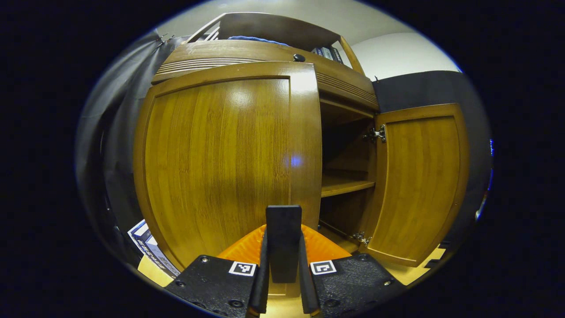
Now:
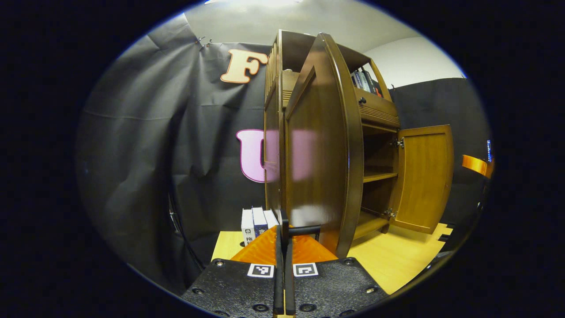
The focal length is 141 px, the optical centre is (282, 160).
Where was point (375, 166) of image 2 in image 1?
[342, 170]
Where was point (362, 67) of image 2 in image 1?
[329, 45]
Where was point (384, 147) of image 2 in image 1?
[355, 142]
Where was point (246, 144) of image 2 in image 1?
hidden
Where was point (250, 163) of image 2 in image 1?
hidden
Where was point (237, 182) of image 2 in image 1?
hidden
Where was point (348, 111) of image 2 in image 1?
moved
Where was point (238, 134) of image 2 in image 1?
hidden
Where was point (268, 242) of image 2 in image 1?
on the gripper
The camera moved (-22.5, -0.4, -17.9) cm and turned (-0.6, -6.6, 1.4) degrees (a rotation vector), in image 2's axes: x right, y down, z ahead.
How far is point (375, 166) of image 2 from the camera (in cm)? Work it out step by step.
Same point in image 1: (342, 170)
Lens distortion: too large to triangulate
Depth ~ 63.2 cm
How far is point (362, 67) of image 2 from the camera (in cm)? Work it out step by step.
Same point in image 1: (329, 45)
Lens distortion: too large to triangulate
Depth ~ 58.1 cm
